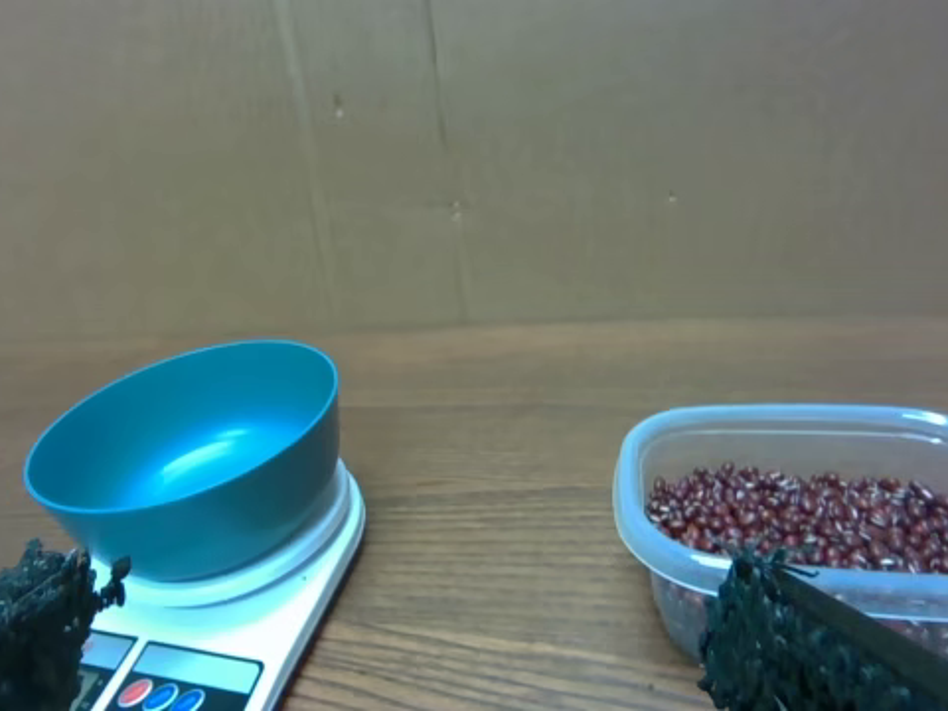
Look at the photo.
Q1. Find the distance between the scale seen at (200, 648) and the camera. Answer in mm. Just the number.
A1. 304

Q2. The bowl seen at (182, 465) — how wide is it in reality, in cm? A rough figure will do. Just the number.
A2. 14

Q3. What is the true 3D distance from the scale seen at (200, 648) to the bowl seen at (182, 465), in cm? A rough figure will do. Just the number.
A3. 14

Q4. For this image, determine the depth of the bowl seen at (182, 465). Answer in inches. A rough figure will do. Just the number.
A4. 16

